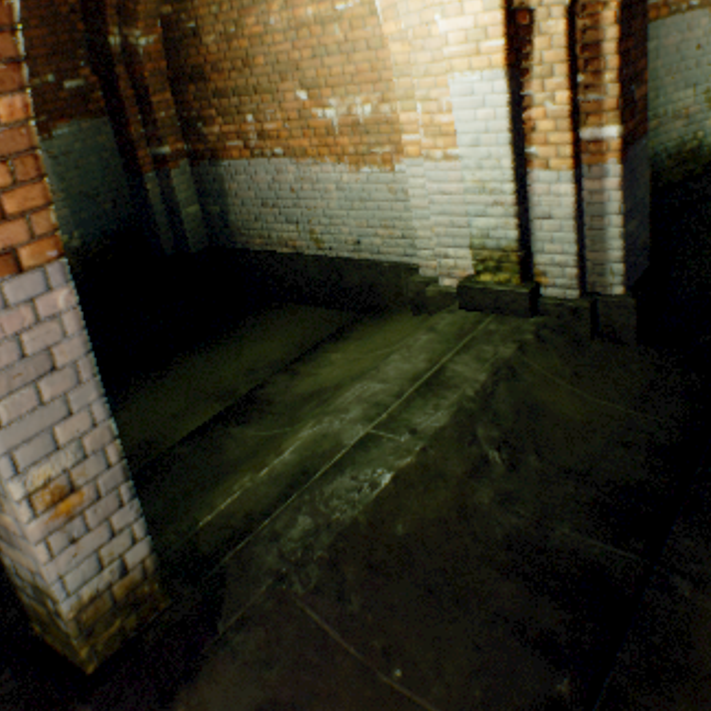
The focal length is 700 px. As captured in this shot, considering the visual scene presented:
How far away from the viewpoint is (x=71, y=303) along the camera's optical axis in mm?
2448

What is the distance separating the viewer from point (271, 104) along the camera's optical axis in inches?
271

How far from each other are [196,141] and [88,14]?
5.58 ft

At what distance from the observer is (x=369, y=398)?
4.80 m

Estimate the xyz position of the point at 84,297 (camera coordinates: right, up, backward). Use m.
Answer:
(-3.04, 0.69, -7.79)

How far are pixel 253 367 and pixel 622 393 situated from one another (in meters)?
3.27

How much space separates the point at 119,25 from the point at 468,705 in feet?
23.3

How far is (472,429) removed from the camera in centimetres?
443

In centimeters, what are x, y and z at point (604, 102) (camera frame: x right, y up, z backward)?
(172, 178, -477)

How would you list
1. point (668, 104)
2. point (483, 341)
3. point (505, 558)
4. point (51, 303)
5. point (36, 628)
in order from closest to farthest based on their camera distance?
1. point (51, 303)
2. point (36, 628)
3. point (505, 558)
4. point (483, 341)
5. point (668, 104)

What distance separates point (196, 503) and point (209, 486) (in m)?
0.23

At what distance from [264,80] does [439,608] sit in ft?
17.5

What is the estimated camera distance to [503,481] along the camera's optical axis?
417 cm

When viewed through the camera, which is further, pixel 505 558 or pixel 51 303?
pixel 505 558

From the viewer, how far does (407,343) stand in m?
5.46

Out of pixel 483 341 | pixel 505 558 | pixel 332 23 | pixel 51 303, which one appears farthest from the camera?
pixel 332 23

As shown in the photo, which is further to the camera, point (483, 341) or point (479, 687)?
point (483, 341)

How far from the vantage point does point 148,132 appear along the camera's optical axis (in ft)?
25.4

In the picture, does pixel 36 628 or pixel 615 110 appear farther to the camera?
pixel 615 110

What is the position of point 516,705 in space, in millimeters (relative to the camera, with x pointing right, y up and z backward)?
(667, -1436, -3070)

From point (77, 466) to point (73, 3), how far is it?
6.38m

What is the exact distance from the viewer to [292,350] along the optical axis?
22.4 feet

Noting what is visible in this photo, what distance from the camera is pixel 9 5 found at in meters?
2.02
